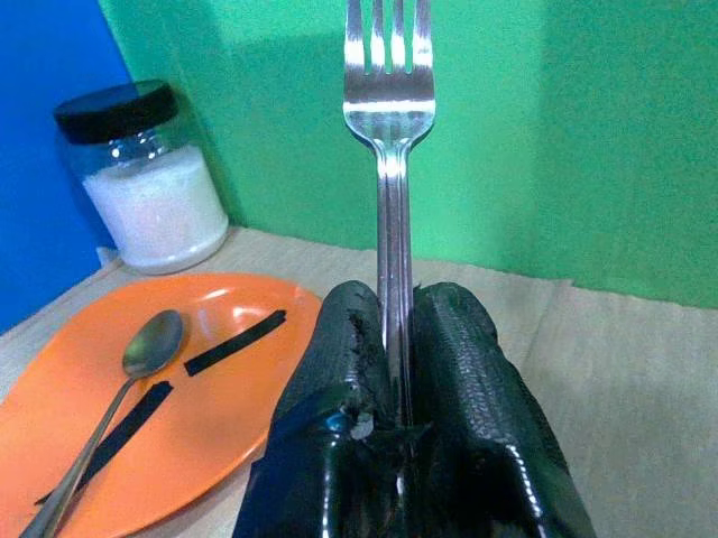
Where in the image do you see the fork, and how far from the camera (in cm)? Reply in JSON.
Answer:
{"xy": [389, 133], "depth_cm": 11.7}

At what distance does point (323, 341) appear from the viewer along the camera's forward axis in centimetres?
7.5

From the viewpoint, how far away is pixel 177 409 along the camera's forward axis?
11.14 inches

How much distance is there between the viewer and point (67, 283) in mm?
438

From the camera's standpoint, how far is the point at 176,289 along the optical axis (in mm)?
388

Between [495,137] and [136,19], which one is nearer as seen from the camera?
[495,137]

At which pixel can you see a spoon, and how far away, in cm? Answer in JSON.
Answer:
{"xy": [123, 391], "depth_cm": 28.6}

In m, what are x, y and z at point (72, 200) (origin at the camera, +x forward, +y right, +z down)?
(0.429, -0.273, -0.062)

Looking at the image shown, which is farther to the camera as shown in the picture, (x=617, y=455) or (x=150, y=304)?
(x=150, y=304)

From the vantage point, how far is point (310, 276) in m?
0.390

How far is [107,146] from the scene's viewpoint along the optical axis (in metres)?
0.367

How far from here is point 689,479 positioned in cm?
21.1

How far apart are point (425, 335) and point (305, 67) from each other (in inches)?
12.12

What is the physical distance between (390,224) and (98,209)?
1.320ft

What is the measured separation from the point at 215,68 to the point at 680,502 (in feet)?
1.378

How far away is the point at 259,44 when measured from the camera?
0.347m

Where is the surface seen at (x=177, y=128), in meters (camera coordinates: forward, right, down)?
(0.403, -0.162, -0.122)

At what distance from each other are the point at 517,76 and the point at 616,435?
0.206 m

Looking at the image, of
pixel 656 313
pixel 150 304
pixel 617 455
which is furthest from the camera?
pixel 150 304
